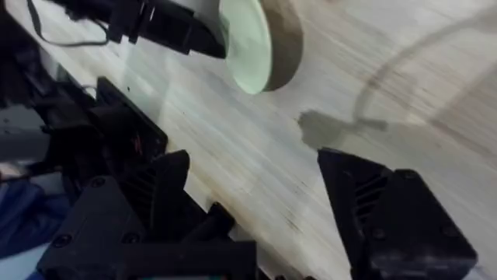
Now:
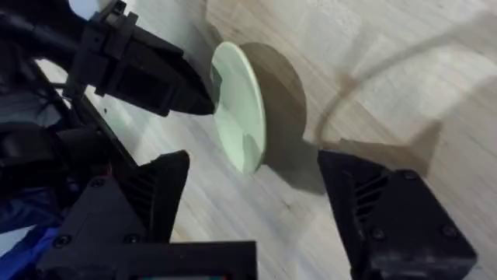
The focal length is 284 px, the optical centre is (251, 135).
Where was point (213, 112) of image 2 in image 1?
[224, 57]
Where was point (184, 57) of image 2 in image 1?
[194, 15]
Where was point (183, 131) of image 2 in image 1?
[200, 84]
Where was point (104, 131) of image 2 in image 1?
[129, 106]
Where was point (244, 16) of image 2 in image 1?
out of view
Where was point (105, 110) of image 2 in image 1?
[128, 88]
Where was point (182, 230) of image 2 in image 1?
[209, 179]
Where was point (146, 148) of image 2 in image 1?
[169, 111]
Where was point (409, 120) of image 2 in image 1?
[383, 10]
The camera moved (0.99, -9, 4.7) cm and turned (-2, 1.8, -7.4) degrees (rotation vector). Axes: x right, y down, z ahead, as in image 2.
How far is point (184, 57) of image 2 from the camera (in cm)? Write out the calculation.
Same point in image 1: (194, 15)
Lens distortion: small
Without the rotation = (194, 15) rotated by (2, -1.8, 7.4) degrees = (201, -5)
Shift in y = -5 - 57 = -62 px
Pixels from centre = -5 - 135 = -140 px
Depth = (focal length * move down - pixels from centre * move ahead) / shift = (284 * (-9) - (-140) * 4.7) / (-62) = (-2556 - (-658)) / (-62) = -1898 / (-62) = 30.6 cm
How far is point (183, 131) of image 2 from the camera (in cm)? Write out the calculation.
Same point in image 1: (200, 84)
Lens distortion: small
Without the rotation = (200, 84) rotated by (2, -1.8, 7.4) degrees = (198, 67)
Shift in y = 67 - 131 = -64 px
Pixels from centre = 67 - 135 = -68 px
Depth = (focal length * move down - pixels from centre * move ahead) / shift = (284 * (-9) - (-68) * 4.7) / (-64) = (-2556 - (-319.6)) / (-64) = -2236.4 / (-64) = 34.9 cm
